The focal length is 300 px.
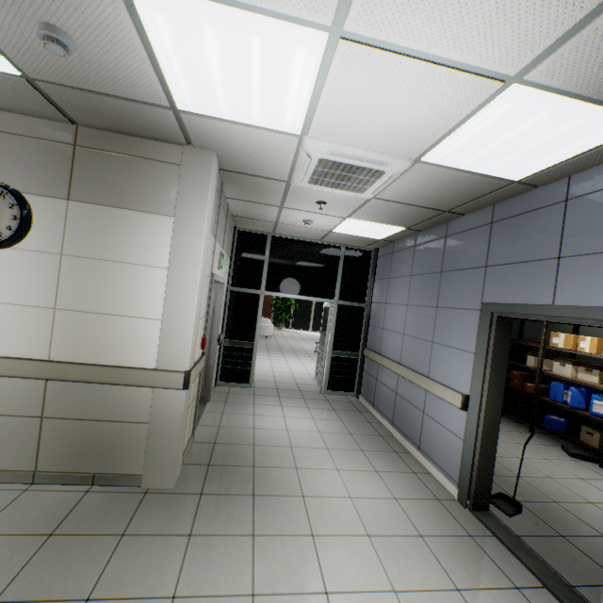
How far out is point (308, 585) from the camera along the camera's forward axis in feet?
6.91

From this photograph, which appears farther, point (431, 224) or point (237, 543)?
point (431, 224)

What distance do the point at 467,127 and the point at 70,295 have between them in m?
3.53

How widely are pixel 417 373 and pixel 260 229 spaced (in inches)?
157

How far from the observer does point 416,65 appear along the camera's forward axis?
1609mm

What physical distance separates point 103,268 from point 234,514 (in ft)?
8.31

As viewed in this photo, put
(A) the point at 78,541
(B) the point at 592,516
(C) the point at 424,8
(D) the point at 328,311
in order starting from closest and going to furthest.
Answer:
(C) the point at 424,8 < (A) the point at 78,541 < (B) the point at 592,516 < (D) the point at 328,311

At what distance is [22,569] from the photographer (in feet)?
6.45

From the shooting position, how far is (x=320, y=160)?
2707 millimetres

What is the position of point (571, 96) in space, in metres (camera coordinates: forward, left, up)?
(1.71, -1.53, 1.16)

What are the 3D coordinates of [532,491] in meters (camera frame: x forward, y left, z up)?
(3.69, -2.83, -2.32)

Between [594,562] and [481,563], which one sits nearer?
[481,563]

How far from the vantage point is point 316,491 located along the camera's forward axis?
3.16 metres

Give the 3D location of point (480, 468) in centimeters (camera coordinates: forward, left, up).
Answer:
(313, -185, -174)

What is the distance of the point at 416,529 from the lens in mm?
2779

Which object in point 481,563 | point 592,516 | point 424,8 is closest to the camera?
point 424,8

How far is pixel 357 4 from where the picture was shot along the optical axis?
1323 millimetres

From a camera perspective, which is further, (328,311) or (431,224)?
(328,311)

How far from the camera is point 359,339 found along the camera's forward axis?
668 centimetres

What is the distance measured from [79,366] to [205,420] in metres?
2.21

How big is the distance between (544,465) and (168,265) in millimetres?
5776

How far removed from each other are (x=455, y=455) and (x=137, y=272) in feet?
13.0

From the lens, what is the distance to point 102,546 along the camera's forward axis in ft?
7.23
